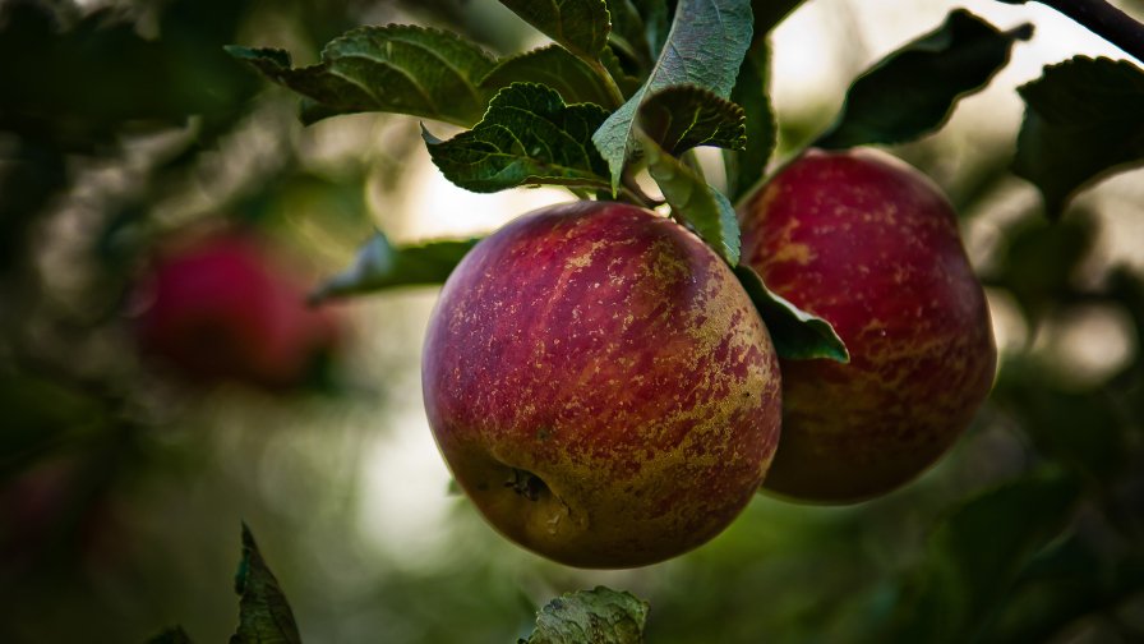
width across the ripe apple seen at (602, 386): 6.8 cm
